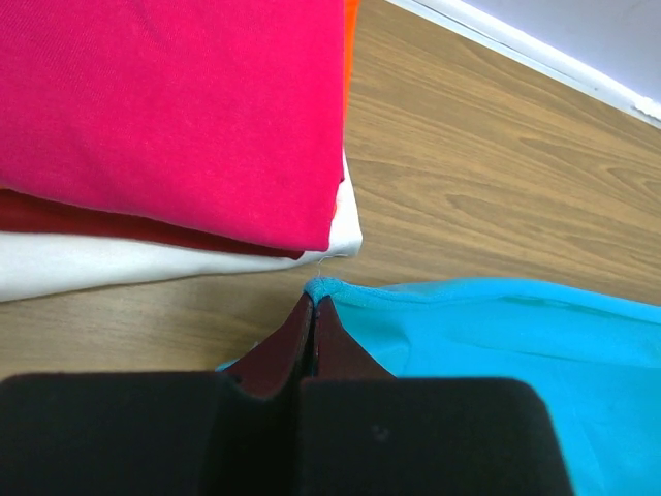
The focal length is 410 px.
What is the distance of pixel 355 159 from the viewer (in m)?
0.273

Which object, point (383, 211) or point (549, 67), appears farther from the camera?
point (549, 67)

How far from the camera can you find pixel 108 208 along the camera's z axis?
144 mm

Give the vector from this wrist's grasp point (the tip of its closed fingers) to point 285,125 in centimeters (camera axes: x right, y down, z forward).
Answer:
(-1.3, -7.2, 1.9)

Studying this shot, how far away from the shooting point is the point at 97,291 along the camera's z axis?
0.211 metres

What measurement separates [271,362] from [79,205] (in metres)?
0.101

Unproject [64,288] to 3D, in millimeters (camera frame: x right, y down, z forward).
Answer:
(-130, 17, 194)

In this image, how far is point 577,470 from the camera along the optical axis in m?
0.286

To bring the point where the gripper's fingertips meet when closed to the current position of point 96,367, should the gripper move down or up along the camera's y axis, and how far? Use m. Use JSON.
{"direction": "down", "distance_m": 0.040}

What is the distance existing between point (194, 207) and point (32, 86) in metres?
0.061

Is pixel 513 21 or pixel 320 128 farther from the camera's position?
pixel 513 21

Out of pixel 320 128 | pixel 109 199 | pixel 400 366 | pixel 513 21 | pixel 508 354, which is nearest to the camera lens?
pixel 109 199

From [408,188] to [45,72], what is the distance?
0.213m

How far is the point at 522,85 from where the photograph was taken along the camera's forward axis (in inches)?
13.26

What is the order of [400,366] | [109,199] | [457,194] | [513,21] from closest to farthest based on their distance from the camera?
[109,199]
[400,366]
[457,194]
[513,21]

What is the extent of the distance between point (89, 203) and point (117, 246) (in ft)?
0.182

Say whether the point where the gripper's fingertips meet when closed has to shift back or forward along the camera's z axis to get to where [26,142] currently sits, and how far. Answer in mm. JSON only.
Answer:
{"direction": "back", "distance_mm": 24}

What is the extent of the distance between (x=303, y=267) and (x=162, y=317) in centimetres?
8.4

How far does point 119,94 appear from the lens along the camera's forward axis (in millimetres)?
136

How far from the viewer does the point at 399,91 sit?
0.966ft

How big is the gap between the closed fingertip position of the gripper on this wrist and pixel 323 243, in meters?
0.042

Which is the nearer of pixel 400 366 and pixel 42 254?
pixel 42 254

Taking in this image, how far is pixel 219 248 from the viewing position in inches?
7.87

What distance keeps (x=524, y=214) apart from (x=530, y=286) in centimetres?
9.7

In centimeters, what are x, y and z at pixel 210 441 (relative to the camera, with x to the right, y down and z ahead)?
(-1.1, 1.7, 3.5)

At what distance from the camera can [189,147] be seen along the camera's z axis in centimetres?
14.7

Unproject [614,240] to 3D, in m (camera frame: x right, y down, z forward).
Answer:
(0.241, -0.011, 0.344)
